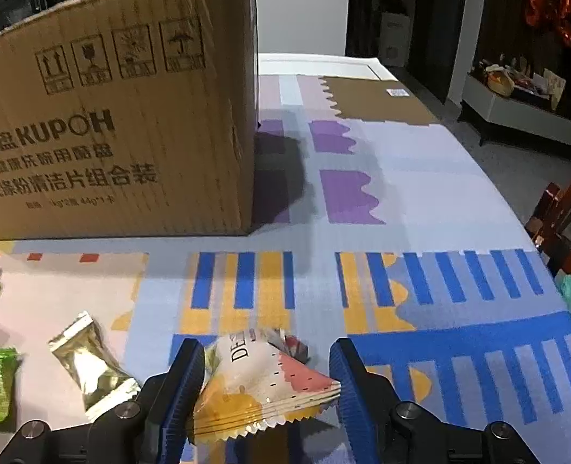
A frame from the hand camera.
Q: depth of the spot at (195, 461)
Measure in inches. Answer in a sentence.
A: Along the camera's viewing axis, the spot at (195, 461) is 4.4 in out.
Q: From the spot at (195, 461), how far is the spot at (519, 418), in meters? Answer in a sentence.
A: The vector from the spot at (195, 461) to the spot at (519, 418) has a length of 0.158 m.
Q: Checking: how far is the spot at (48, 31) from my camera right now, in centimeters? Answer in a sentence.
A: The spot at (48, 31) is at a depth of 10.0 cm.
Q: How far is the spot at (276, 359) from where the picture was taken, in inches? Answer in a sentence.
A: The z-distance from the camera to the spot at (276, 359) is 4.0 in.
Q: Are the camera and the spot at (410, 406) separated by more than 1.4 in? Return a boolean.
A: True
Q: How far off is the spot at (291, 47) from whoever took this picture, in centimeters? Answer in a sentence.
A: The distance from the camera to the spot at (291, 47) is 120.7 cm.
